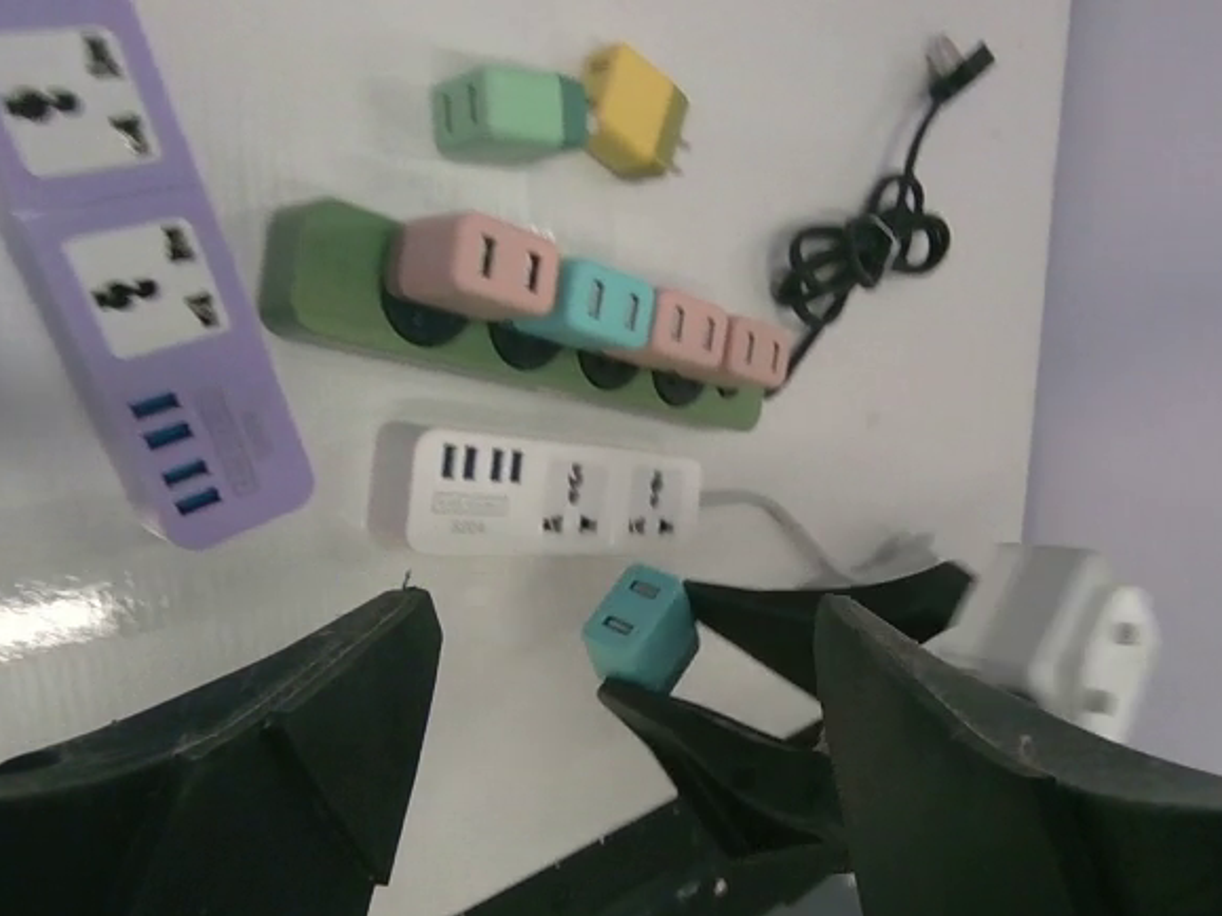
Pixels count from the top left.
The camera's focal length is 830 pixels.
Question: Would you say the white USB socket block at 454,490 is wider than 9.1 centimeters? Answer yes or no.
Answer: No

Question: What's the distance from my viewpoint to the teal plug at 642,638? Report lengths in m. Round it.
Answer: 0.30 meters

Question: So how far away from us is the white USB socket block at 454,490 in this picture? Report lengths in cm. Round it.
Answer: 32 centimeters

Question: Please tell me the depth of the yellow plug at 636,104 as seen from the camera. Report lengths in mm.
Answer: 353 millimeters

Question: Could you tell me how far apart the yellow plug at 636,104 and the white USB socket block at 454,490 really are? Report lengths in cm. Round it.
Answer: 18 centimeters

